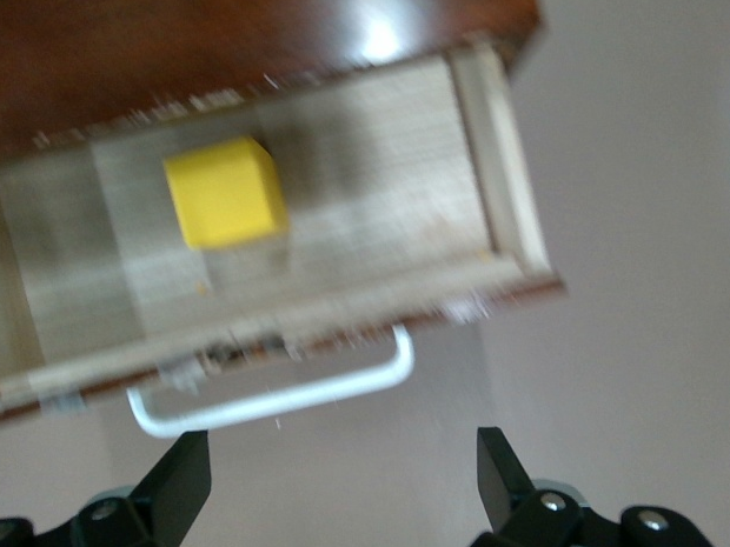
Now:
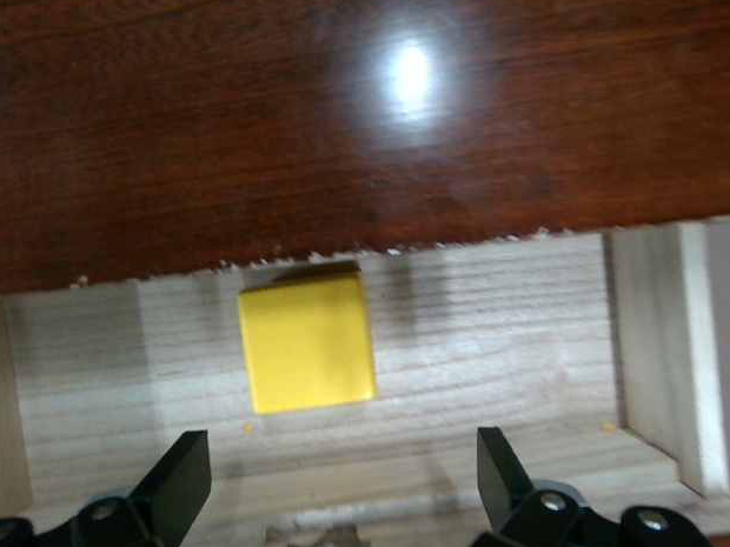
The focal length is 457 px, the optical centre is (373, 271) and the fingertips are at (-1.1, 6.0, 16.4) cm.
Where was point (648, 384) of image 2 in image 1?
[498, 207]
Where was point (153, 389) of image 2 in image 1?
[125, 269]
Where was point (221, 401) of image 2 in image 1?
[178, 272]
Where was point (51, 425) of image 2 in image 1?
[51, 306]
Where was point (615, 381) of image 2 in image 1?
[483, 217]
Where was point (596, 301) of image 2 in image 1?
[459, 158]
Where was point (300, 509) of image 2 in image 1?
[233, 321]
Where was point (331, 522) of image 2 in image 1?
[256, 328]
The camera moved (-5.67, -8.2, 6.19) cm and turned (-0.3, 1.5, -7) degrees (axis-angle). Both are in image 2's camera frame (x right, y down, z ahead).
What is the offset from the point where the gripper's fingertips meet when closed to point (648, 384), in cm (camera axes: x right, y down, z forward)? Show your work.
Match in image 1: (498, 207)
Lens distortion: small
With the camera's turn undone = (498, 207) rotated by (0.3, -1.5, 7) degrees = (492, 220)
Parallax in y = 220 − 384 = -164 px
Pixels from centre = 220 − 271 = -51 px
Depth = (focal length × move down − pixels from centre × move ahead) / parallax = (457 × (-8.2) − (-51) × 6.19) / (-164) = (-3747.4 − (-315.69)) / (-164) = -3431.71 / (-164) = 20.9 cm
Right of the camera = (x − centre x) × depth / focal length = (648 − 373) × 20.9 / 457 = 12.6 cm
Down from the camera = (y − centre y) × depth / focal length = (384 − 271) × 20.9 / 457 = 5.2 cm
From the fingertips = (right, down, depth) − fingertips = (12.6, 5.2, 20.9) − (-1.1, 6.0, 16.4) = (13.7, -0.8, 4.5) cm
Is that point where the fingertips would close? no
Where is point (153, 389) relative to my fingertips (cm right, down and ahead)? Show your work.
Match in image 1: (125, 269)
Lens distortion: small
With the camera's turn undone = (125, 269) rotated by (0.3, -1.5, 7) degrees = (112, 235)
Parallax in y = 235 − 389 = -154 px
Pixels from centre = 235 − 271 = -36 px
Depth = (focal length × move down − pixels from centre × move ahead) / parallax = (457 × (-8.2) − (-36) × 6.19) / (-154) = (-3747.4 − (-222.84)) / (-154) = -3524.56 / (-154) = 22.9 cm
Right of the camera = (x − centre x) × depth / focal length = (153 − 373) × 22.9 / 457 = -11.0 cm
Down from the camera = (y − centre y) × depth / focal length = (389 − 271) × 22.9 / 457 = 5.9 cm
From the fingertips = (right, down, depth) − fingertips = (-11.0, 5.9, 22.9) − (-1.1, 6.0, 16.4) = (-9.9, -0.1, 6.5) cm
Is that point where the fingertips would close? no
